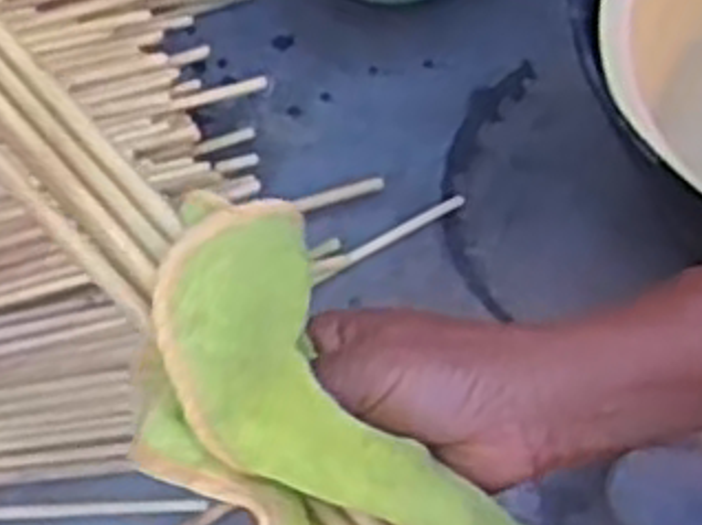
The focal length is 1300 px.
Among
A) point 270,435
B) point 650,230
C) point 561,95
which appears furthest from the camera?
point 561,95

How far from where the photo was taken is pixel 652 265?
33.16 inches

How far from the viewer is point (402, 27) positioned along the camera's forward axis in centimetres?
99.4

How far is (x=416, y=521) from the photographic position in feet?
1.36

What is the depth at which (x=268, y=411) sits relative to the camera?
41.2cm

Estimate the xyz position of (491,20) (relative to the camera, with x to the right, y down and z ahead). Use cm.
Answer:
(10.6, -18.3, 97.9)

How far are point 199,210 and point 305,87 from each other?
539mm

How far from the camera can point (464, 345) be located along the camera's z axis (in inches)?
16.92

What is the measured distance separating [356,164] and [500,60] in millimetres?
137

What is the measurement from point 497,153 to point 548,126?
0.04 meters

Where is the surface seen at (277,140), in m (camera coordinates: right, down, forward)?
(-0.054, -0.089, 0.941)

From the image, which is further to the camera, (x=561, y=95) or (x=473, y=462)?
(x=561, y=95)

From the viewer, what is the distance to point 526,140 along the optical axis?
931 mm

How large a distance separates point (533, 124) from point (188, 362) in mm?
547

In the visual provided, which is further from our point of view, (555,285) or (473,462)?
(555,285)

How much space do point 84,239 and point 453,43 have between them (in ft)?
1.84

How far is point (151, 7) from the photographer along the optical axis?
98.1 centimetres

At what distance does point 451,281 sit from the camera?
89.5 centimetres

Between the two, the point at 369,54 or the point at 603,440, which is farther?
the point at 369,54

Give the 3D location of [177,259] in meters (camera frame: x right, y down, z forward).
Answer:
(-0.060, -0.001, 0.450)

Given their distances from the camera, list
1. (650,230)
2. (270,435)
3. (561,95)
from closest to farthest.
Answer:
(270,435) → (650,230) → (561,95)

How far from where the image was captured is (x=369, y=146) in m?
0.95

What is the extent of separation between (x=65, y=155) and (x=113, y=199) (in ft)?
0.08
